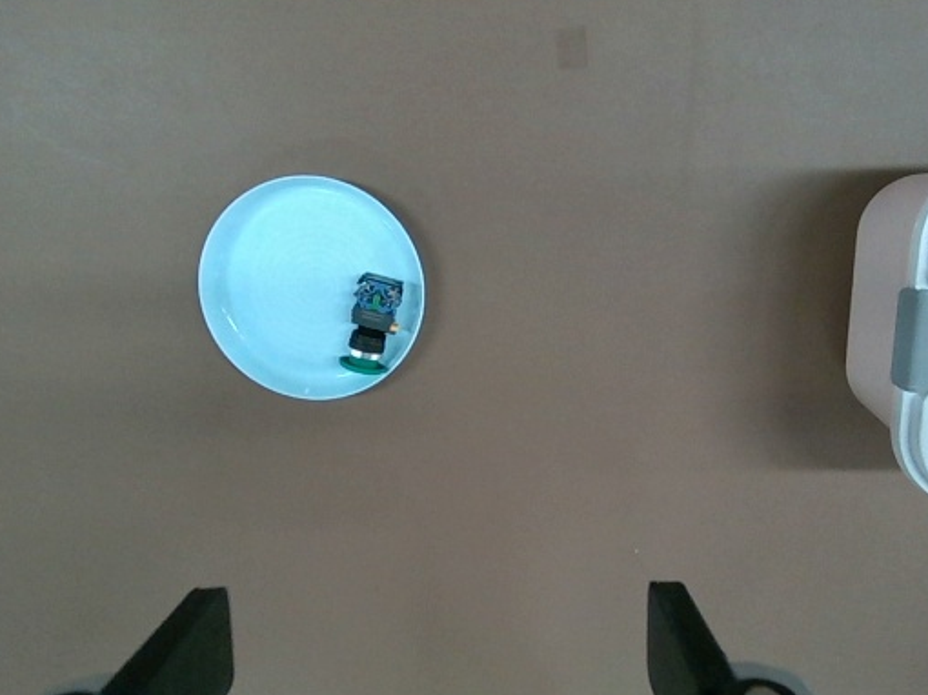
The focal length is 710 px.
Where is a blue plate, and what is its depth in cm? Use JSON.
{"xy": [293, 241], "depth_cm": 57.5}
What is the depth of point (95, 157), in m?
0.569
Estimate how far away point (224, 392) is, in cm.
61.0
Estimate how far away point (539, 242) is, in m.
0.574
